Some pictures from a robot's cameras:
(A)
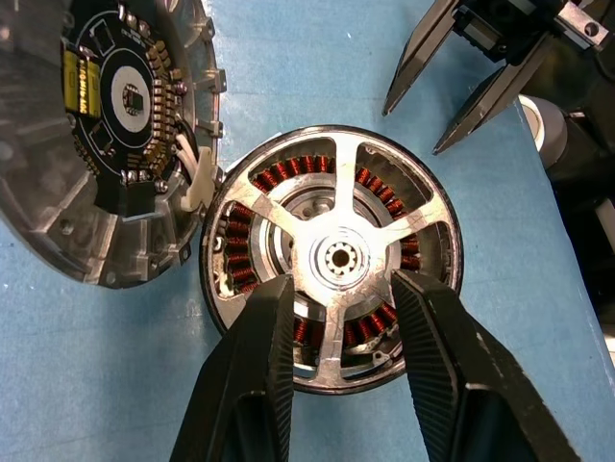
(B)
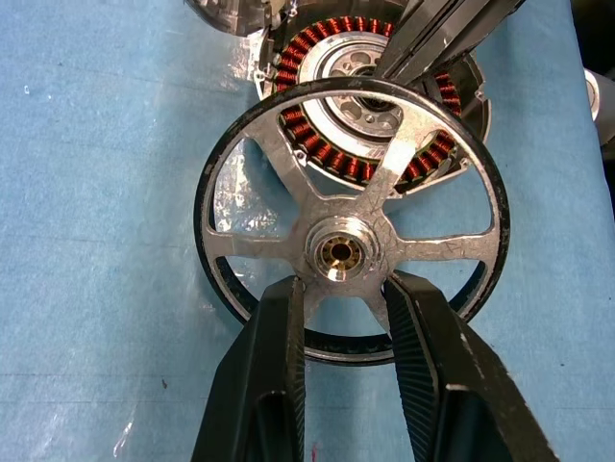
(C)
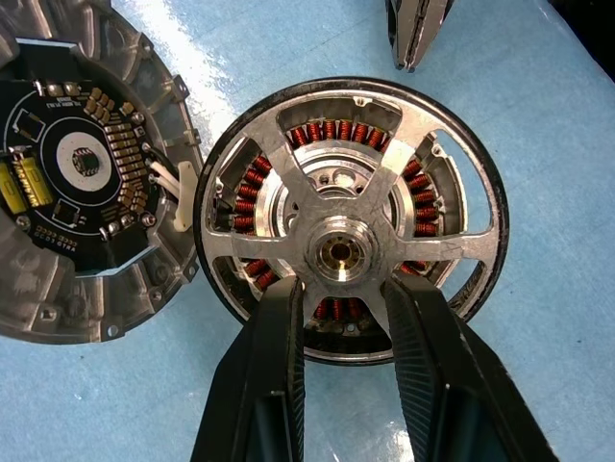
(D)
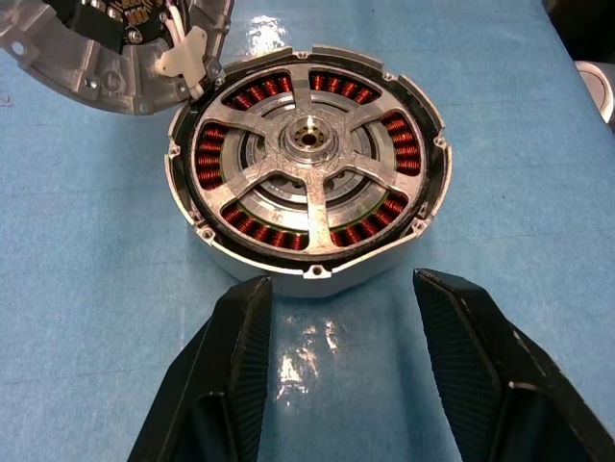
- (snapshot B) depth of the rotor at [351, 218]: 9.3 cm
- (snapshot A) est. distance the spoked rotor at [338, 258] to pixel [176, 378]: 10.0 cm
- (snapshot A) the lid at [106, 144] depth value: 9.8 cm
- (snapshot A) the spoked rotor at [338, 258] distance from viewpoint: 11.8 cm
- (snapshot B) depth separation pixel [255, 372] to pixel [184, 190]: 8.2 cm
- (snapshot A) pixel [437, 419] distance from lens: 7.0 cm
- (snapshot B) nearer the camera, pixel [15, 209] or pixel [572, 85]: pixel [15, 209]
